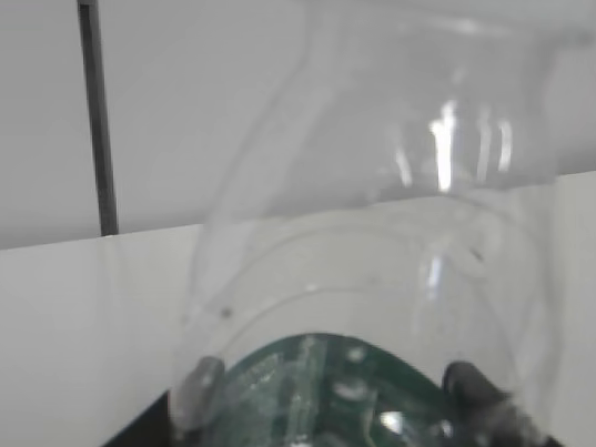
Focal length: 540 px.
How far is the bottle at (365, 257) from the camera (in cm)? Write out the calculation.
Real size ~ 19.8 cm
Opposite edges: (198, 245), (553, 272)
Apparent size = sqrt((553 - 198)**2 + (272 - 245)**2) = 356 px
Depth = focal length * real size / apparent size = 540 * 19.8 / 356 = 30.0 cm
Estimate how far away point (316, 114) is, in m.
0.316
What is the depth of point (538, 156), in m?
0.437
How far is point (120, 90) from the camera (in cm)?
25.5
